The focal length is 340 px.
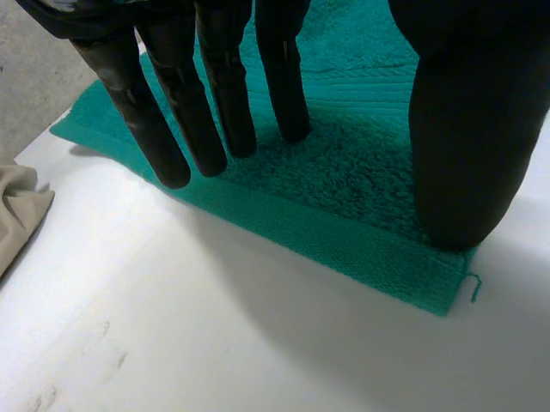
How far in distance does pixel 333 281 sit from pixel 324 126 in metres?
0.08

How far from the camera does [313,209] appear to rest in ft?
0.45

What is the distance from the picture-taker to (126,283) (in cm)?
16.8

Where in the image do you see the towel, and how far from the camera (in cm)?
(344,171), 14.2 cm

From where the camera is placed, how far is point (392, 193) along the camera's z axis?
0.13m

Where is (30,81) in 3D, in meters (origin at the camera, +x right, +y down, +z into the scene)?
(-0.406, -0.212, 0.553)

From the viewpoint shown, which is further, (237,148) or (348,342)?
(237,148)

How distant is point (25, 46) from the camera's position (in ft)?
1.76

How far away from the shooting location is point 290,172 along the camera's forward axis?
0.510 feet

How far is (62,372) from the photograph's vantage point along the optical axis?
0.15 m

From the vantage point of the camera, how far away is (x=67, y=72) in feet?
1.90

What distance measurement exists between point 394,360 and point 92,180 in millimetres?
270

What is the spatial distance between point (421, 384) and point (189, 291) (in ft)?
0.31

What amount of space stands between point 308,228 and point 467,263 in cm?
5.6

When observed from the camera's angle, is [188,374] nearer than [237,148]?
Yes

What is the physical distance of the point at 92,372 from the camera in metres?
0.14

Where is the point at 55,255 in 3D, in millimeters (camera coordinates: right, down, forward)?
(-151, 32, 229)

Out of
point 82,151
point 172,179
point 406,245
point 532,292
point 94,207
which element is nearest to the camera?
point 532,292
